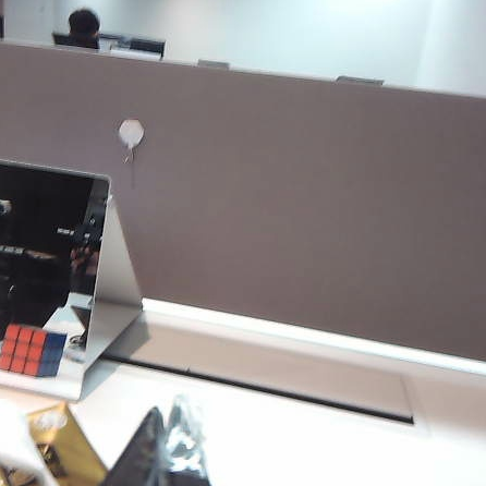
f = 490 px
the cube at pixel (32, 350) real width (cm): 6.4
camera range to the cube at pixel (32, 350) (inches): 20.1
